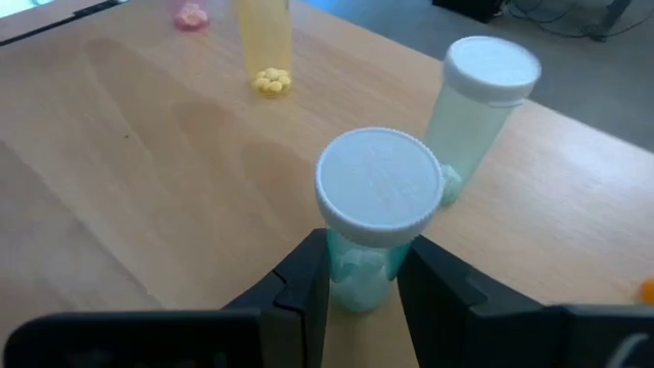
Question: Estimate depth: the surface at (164, 219).
[A] 24.4 centimeters
[B] 12.8 centimeters
Answer: B

Question: Where along the depth axis is the surface at (418, 342), counting from the camera?
[A] 8.3 centimeters
[B] 4.4 centimeters
Answer: A

Question: How far from the camera would you say the surface at (455, 50) is?
[A] 32.5 centimeters
[B] 9.8 centimeters
[C] 17.9 centimeters
[D] 59.1 centimeters
Answer: B

Question: Is the surface at (137, 60) in excess of 8 centimeters from the lens?
[A] No
[B] Yes
Answer: B

Question: Could you estimate how far the surface at (462, 26) is from the camera?
[A] 107.7 centimeters
[B] 52.8 centimeters
[C] 219.7 centimeters
Answer: C

